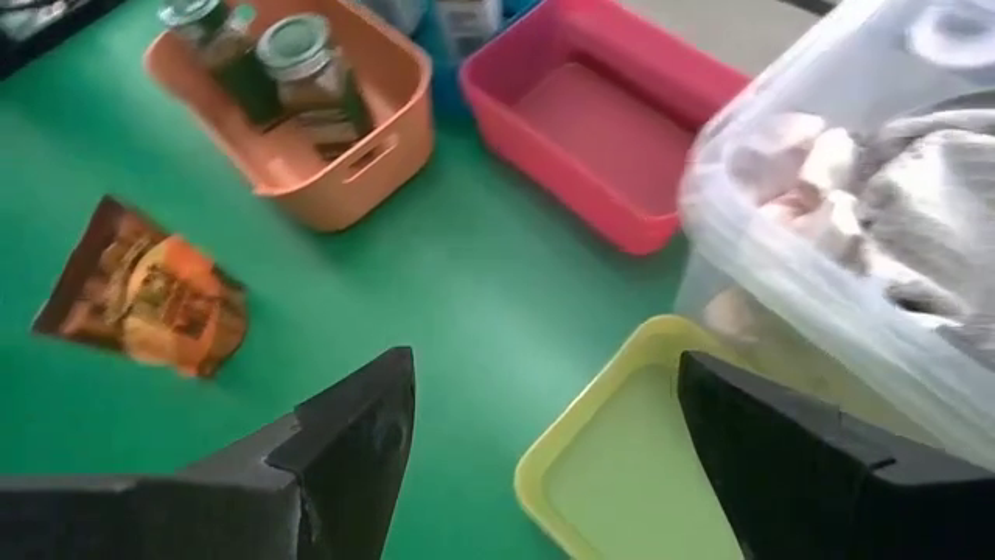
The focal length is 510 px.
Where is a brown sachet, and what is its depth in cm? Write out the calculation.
Pixel: (146, 302)
Edges: (125, 354), (185, 243)
Span in the image = sqrt((185 - 125)^2 + (354 - 243)^2) = 126 px
True span: about 7.3 cm
Depth = focal length * true span / span in the image = 510 * 7.3 / 126 = 29.5 cm
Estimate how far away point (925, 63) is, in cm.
24.3
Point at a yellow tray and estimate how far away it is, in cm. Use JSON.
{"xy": [613, 487], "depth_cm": 29.8}
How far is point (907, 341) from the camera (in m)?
0.160
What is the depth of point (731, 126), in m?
0.191
